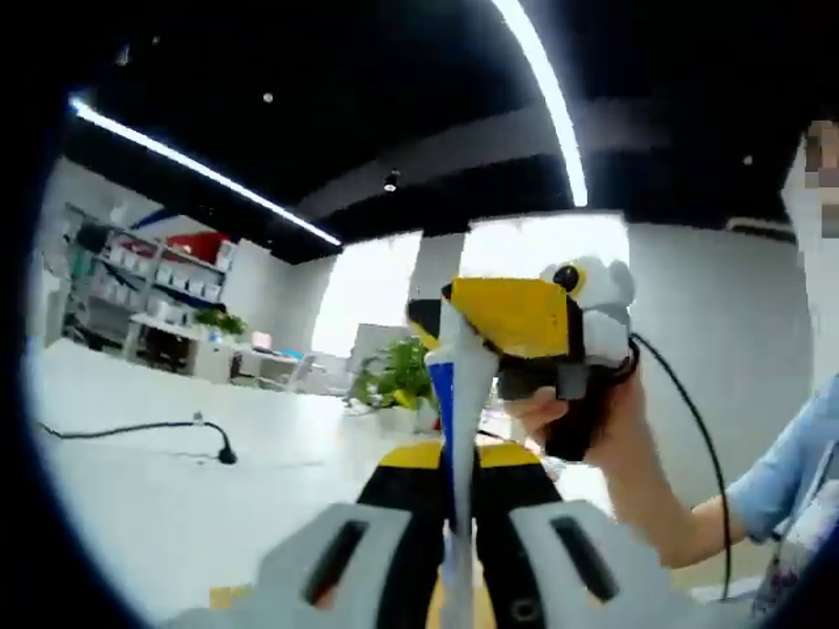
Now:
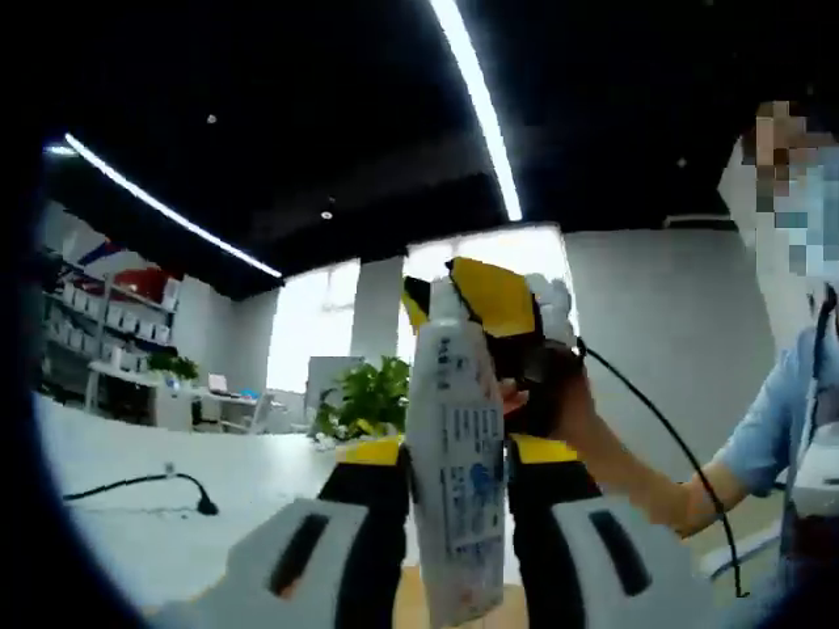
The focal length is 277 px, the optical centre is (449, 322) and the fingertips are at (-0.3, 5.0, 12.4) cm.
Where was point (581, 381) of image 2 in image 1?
[632, 387]
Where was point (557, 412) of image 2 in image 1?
[604, 415]
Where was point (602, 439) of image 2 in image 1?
[642, 451]
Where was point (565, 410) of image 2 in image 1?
[611, 416]
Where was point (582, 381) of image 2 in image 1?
[633, 387]
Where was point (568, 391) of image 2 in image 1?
[615, 398]
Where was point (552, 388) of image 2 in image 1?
[596, 398]
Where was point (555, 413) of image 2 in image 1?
[601, 416]
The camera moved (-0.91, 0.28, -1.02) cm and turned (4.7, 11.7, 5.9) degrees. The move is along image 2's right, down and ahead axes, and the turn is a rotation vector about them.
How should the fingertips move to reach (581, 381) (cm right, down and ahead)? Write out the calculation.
In image 1: (632, 387)
Lens distortion: too large to triangulate
Depth by eye ≈ 19.3 cm
Right of the camera ≈ 10.2 cm
Down from the camera ≈ 4.6 cm
Offset = (right, down, depth) - fingertips = (10.2, 4.6, 19.3) - (-0.3, 5.0, 12.4) = (10.5, -0.4, 6.9) cm
Between the fingers? no
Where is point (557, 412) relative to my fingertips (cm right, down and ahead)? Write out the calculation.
In image 1: (604, 415)
Lens distortion: too large to triangulate
Depth by eye ≈ 19.3 cm
Right of the camera ≈ 8.3 cm
Down from the camera ≈ 6.9 cm
Offset = (right, down, depth) - fingertips = (8.3, 6.9, 19.3) - (-0.3, 5.0, 12.4) = (8.6, 1.9, 6.9) cm
Between the fingers? no
